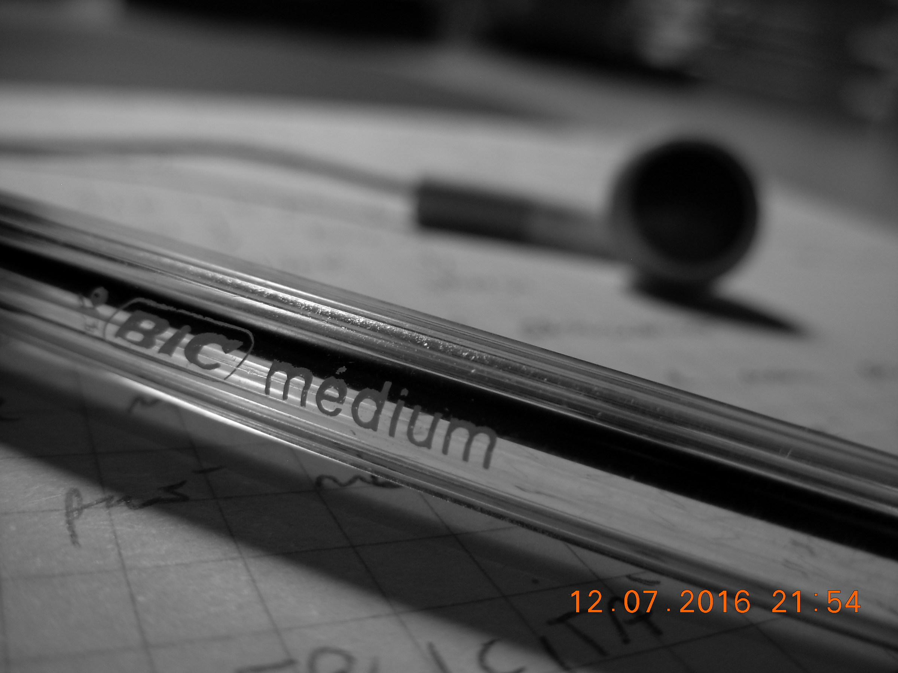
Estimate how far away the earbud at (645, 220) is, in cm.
10.8
